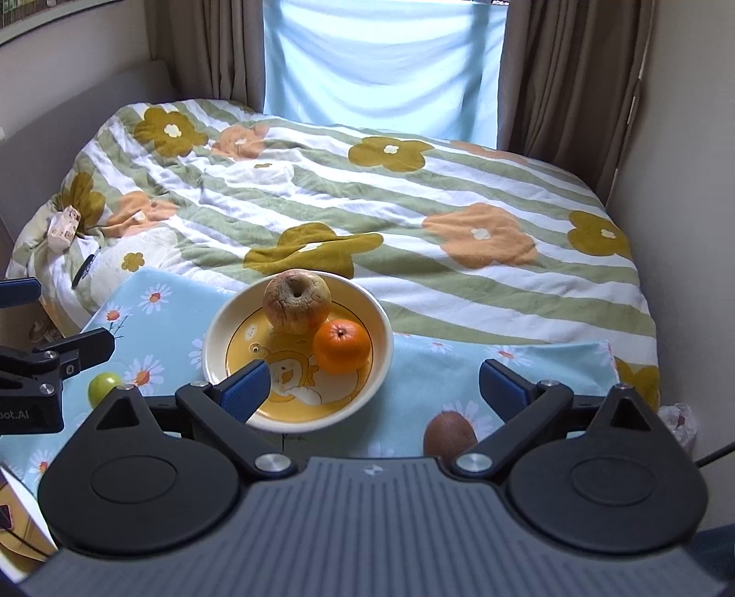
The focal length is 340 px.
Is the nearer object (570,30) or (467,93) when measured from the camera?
(570,30)

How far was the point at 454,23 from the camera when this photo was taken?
1.08m

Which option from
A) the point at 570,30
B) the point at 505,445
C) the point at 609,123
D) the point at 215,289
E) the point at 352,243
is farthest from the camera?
the point at 609,123

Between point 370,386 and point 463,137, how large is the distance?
1423 mm

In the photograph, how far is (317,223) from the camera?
2.732 ft

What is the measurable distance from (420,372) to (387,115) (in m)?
1.38

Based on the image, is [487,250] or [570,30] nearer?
[487,250]

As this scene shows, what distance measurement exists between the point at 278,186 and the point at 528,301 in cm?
74.4

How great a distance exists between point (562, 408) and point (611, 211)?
4.669 feet

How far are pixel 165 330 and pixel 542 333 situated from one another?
24.53 inches

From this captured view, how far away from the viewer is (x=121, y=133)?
935mm

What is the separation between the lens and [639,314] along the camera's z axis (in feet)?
1.90

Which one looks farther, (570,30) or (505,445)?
(570,30)

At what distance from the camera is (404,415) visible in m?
0.32

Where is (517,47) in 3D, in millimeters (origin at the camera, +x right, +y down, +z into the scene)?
(542, -874, 969)

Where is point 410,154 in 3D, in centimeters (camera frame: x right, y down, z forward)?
(12.6, -41.1, 105.3)

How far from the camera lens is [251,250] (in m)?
0.76

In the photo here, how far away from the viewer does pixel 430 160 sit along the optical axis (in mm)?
1035

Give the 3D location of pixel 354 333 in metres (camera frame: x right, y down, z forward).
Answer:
(-0.016, 0.050, 0.328)

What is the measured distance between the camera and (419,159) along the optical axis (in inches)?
40.88

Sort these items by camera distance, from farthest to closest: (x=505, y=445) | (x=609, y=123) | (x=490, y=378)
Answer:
(x=609, y=123), (x=490, y=378), (x=505, y=445)

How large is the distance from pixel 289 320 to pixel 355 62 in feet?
4.61

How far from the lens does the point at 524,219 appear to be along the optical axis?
2.822ft
